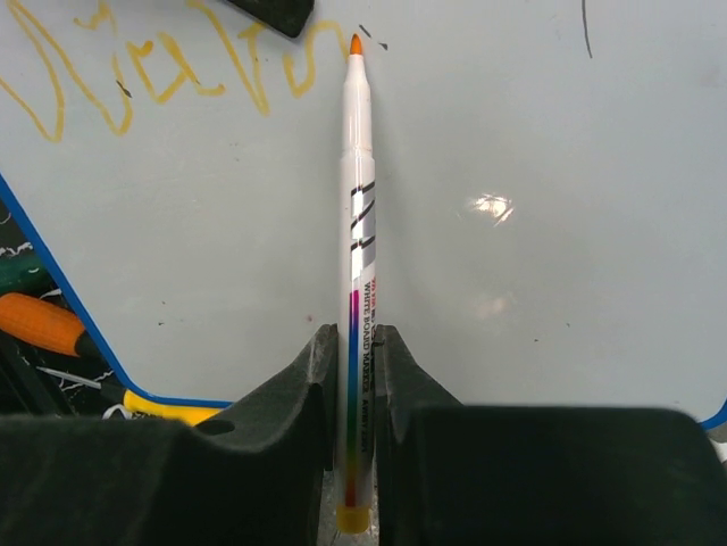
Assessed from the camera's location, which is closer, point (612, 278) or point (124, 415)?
point (612, 278)

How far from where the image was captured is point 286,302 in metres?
0.208

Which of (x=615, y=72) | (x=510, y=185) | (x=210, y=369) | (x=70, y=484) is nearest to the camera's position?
(x=70, y=484)

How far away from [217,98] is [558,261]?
12.8cm

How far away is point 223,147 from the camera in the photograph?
0.550 ft

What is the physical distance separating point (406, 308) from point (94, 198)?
0.127 m

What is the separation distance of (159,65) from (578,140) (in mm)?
130

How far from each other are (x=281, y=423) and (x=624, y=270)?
0.146 metres

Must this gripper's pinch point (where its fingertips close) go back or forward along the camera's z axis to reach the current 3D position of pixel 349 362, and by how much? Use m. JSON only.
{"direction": "back", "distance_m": 0.025}

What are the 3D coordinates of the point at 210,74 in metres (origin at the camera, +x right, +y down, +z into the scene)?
(-0.047, -0.061, 0.153)

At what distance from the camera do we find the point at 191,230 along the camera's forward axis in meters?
0.192

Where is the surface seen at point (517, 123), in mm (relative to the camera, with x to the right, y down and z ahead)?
(46, -45, 146)

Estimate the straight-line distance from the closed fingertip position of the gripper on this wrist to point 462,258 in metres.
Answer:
0.055

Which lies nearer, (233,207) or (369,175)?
(369,175)

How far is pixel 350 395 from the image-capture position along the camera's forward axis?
0.123m

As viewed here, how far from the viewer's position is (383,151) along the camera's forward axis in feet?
0.523

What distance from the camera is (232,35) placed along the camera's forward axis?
144 mm

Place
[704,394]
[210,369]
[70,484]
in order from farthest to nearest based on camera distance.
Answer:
[210,369] > [704,394] > [70,484]

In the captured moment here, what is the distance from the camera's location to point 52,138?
0.176 m

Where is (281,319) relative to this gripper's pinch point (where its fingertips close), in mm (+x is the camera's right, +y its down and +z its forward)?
(-34, 1, 66)

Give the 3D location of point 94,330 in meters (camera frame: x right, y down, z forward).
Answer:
(-0.129, 0.028, 0.241)

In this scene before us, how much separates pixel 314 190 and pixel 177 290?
0.275ft

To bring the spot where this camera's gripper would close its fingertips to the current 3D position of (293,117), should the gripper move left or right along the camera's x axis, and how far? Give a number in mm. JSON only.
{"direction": "left", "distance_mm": 20}

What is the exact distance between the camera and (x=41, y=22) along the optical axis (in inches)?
5.95

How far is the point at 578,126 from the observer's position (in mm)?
144

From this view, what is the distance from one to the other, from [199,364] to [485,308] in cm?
14.2
